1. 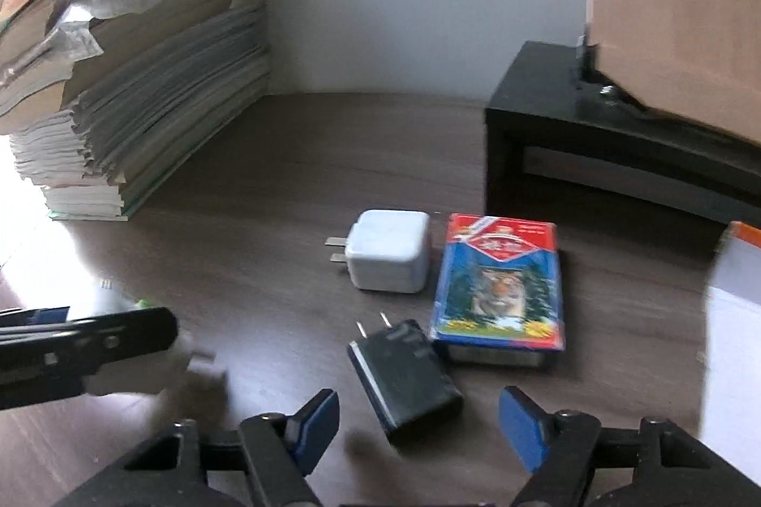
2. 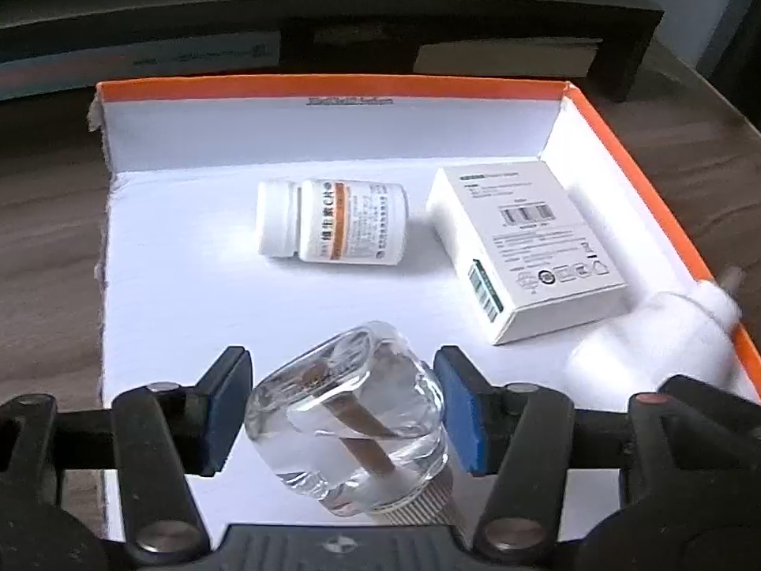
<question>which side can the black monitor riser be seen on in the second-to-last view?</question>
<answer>right</answer>
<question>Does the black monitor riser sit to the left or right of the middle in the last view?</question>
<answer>left</answer>
